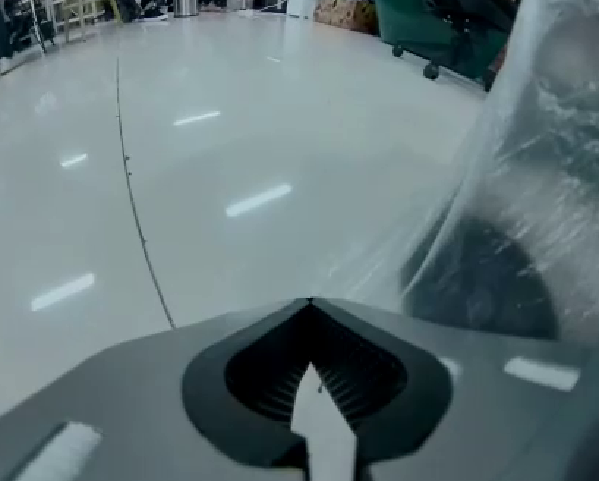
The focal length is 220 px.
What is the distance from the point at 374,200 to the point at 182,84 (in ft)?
1.452

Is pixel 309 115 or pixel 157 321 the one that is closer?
pixel 157 321

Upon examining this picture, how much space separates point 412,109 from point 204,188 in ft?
1.583

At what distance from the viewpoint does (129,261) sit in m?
0.165

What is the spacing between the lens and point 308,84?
0.411 meters

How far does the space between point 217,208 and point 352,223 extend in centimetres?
13.2

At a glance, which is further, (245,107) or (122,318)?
(245,107)

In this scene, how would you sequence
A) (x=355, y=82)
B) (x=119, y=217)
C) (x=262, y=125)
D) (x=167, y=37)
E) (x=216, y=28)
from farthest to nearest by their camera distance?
(x=216, y=28) → (x=167, y=37) → (x=355, y=82) → (x=262, y=125) → (x=119, y=217)

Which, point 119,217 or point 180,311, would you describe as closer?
point 180,311

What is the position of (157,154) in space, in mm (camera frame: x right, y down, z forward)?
(-178, -99, 235)

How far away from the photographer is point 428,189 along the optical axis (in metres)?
0.258

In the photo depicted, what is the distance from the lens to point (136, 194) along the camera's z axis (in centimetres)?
20.1

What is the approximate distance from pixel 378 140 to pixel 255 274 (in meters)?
0.278

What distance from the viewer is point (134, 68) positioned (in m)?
0.405

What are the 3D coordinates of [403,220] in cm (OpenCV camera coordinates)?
(11.3, -1.9, 22.5)

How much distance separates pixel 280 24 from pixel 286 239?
5.882 ft

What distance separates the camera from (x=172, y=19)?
116.1 centimetres

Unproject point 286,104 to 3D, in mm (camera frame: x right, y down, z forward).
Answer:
(-26, -236, 339)

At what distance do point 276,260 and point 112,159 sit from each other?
249 millimetres

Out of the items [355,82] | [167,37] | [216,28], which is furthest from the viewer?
[216,28]

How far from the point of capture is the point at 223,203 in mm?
209

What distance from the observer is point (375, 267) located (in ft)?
0.629

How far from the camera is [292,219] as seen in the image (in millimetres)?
209
